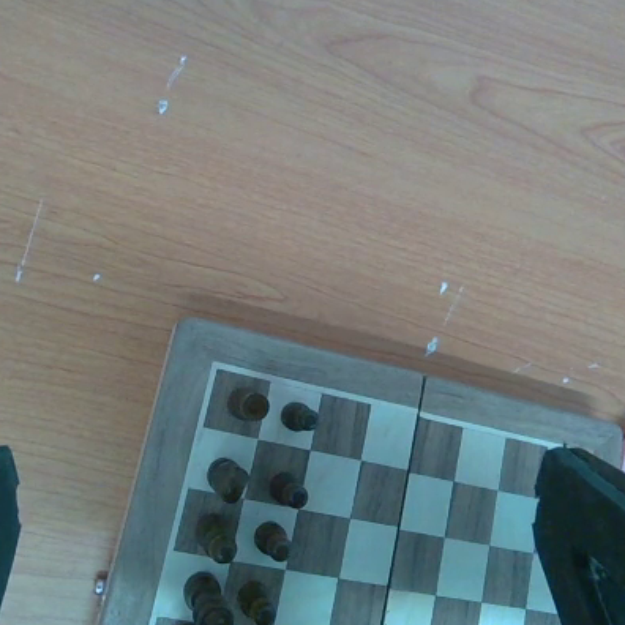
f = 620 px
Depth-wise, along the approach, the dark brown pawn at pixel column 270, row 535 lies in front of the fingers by 15 cm.
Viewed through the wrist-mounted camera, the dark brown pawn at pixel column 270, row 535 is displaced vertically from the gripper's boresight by 18 cm down.
